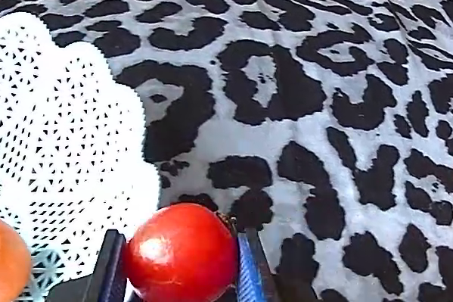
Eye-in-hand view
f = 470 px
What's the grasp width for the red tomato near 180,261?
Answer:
1.1 in
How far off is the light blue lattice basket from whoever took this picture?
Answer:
9.0 in
